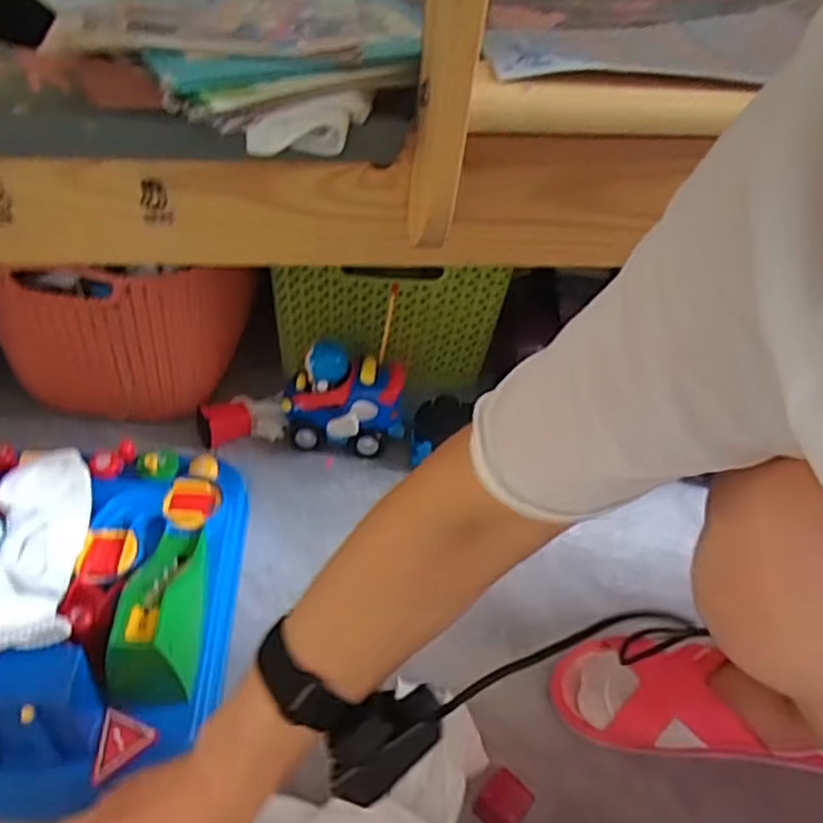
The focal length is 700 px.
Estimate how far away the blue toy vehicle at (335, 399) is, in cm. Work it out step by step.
Edge pixels: (281, 399), (401, 399)
Real size: about 12.9 cm
Size in the image = 401 - 281 = 120 px
Distance from the camera = focal length * real size / size in the image = 700 * 12.9 / 120 = 75.2 cm
